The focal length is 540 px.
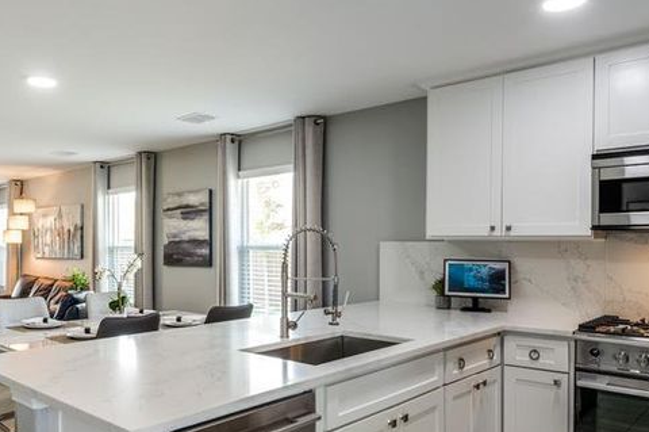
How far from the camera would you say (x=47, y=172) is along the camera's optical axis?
313 inches

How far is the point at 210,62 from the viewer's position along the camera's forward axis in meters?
3.33

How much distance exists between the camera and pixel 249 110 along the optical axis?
4466 millimetres

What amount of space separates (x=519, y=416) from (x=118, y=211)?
5.53 meters

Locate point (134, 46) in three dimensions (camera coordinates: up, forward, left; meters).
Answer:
(0.94, 3.02, 1.08)

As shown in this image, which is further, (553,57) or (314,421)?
(553,57)

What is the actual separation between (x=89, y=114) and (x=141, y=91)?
2.91ft

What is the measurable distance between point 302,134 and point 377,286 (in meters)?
1.43

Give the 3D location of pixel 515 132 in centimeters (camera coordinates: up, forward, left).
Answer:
(48, 346, -111)

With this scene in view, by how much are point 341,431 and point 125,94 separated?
3010 millimetres

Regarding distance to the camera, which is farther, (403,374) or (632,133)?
(632,133)

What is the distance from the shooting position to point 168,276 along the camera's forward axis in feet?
19.6

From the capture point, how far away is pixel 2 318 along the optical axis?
4151 millimetres

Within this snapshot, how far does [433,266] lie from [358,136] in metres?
1.25

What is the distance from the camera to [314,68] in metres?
3.51

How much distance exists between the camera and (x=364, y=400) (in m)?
2.06

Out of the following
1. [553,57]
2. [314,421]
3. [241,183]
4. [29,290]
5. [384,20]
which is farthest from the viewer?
[29,290]

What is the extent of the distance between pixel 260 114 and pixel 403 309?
202 centimetres

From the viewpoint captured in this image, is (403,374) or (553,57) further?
(553,57)

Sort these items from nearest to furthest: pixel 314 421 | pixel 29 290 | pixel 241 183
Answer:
pixel 314 421 < pixel 241 183 < pixel 29 290

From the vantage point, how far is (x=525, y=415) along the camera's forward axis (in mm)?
3079

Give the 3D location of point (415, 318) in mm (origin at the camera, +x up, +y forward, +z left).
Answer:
(-625, 3284, -527)

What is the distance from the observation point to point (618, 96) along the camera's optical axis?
10.4 feet
